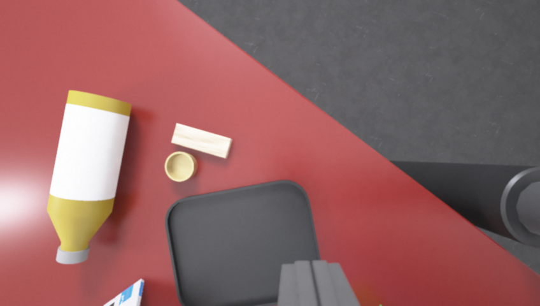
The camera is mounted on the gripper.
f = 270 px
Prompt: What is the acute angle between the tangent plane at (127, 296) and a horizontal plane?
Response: 58°.

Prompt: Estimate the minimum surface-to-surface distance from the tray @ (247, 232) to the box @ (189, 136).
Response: 1.5 in.

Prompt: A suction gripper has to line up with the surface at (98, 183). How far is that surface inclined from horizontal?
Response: 58°.

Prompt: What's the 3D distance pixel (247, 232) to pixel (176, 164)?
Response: 4.8 in.

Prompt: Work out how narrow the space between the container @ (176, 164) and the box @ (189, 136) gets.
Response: 0.3 in.

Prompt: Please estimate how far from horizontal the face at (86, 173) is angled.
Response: 35°.

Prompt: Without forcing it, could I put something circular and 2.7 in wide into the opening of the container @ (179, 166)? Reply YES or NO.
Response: NO.

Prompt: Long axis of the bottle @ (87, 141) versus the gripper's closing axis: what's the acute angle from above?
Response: 78°.

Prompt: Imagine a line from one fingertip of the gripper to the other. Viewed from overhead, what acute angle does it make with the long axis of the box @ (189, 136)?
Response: 18°.

